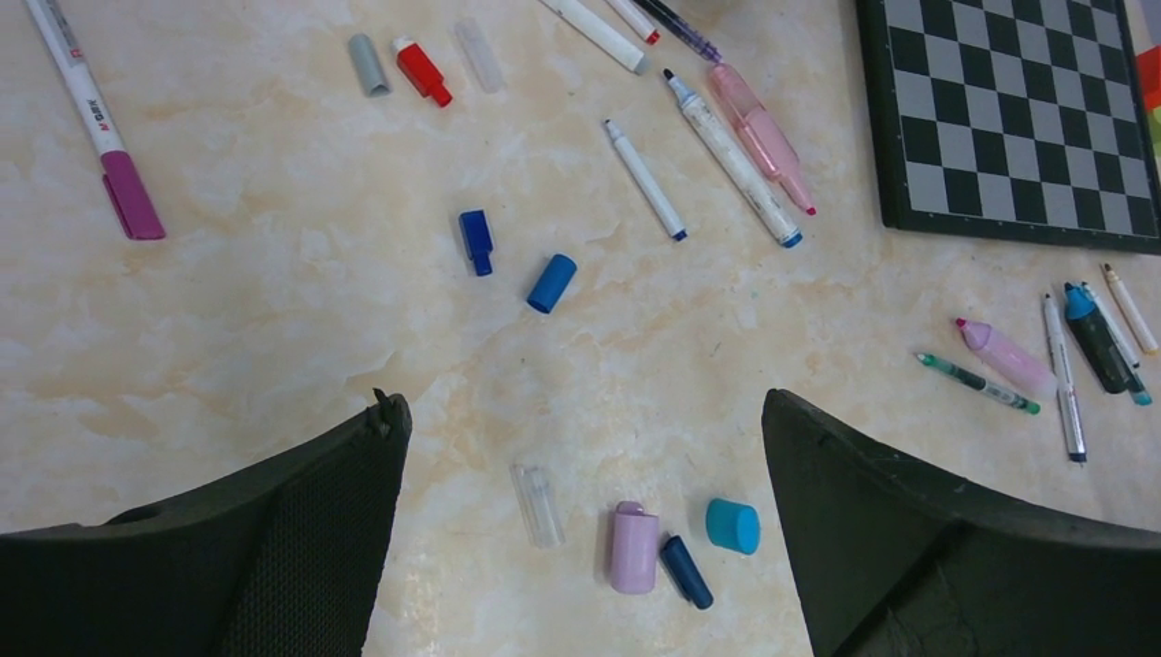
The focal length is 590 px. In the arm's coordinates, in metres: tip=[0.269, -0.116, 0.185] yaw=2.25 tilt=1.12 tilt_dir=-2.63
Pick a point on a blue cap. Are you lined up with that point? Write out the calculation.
Blue cap: pixel (562, 267)
Going straight down, the gripper lands at: (479, 435)
Offset right in the image ≈ 0.037 m
Offset up in the image ≈ 0.089 m
Image right, in the arm's axes = (cos(yaw), sin(yaw)) = (cos(2.25), sin(2.25)) = (-0.628, 0.778)
Image up, in the arm's axes = (-sin(yaw), cos(yaw)) = (-0.778, -0.628)
Move = offset right * image right + offset up * image up = 0.037 * (-0.628, 0.778) + 0.089 * (-0.778, -0.628) = (-0.092, -0.027) m
Goal = tip + move = (0.269, -0.116) + (-0.092, -0.027) = (0.177, -0.143) m
Distance to move = sqrt((-0.092)^2 + (-0.027)^2) = 0.096 m
Lined up (within 0.02 m)? 0.096 >= 0.02, so no
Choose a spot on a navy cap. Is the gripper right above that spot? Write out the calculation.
Navy cap: pixel (675, 555)
Going straight down, the gripper lands at: (479, 435)
Offset right in the image ≈ 0.108 m
Offset up in the image ≈ -0.062 m
Image right, in the arm's axes = (cos(yaw), sin(yaw)) = (cos(2.25), sin(2.25)) = (-0.628, 0.778)
Image up, in the arm's axes = (-sin(yaw), cos(yaw)) = (-0.778, -0.628)
Move = offset right * image right + offset up * image up = 0.108 * (-0.628, 0.778) + (-0.062) * (-0.778, -0.628) = (-0.020, 0.123) m
Goal = tip + move = (0.269, -0.116) + (-0.020, 0.123) = (0.249, 0.007) m
Distance to move = sqrt((-0.020)^2 + 0.123^2) = 0.125 m
Lined up (within 0.02 m)? 0.125 >= 0.02, so no
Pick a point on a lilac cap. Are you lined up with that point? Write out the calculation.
Lilac cap: pixel (634, 526)
Going straight down, the gripper lands at: (479, 435)
Offset right in the image ≈ 0.079 m
Offset up in the image ≈ -0.046 m
Image right, in the arm's axes = (cos(yaw), sin(yaw)) = (cos(2.25), sin(2.25)) = (-0.628, 0.778)
Image up, in the arm's axes = (-sin(yaw), cos(yaw)) = (-0.778, -0.628)
Move = offset right * image right + offset up * image up = 0.079 * (-0.628, 0.778) + (-0.046) * (-0.778, -0.628) = (-0.014, 0.090) m
Goal = tip + move = (0.269, -0.116) + (-0.014, 0.090) = (0.255, -0.026) m
Distance to move = sqrt((-0.014)^2 + 0.090^2) = 0.091 m
Lined up (within 0.02 m)? 0.091 >= 0.02, so no
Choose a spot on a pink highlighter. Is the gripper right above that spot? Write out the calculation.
Pink highlighter: pixel (760, 133)
Going straight down, the gripper lands at: (479, 435)
Offset right in the image ≈ 0.169 m
Offset up in the image ≈ 0.196 m
Image right, in the arm's axes = (cos(yaw), sin(yaw)) = (cos(2.25), sin(2.25)) = (-0.628, 0.778)
Image up, in the arm's axes = (-sin(yaw), cos(yaw)) = (-0.778, -0.628)
Move = offset right * image right + offset up * image up = 0.169 * (-0.628, 0.778) + 0.196 * (-0.778, -0.628) = (-0.259, 0.008) m
Goal = tip + move = (0.269, -0.116) + (-0.259, 0.008) = (0.010, -0.108) m
Distance to move = sqrt((-0.259)^2 + 0.008^2) = 0.259 m
Lined up (within 0.02 m)? 0.259 >= 0.02, so no
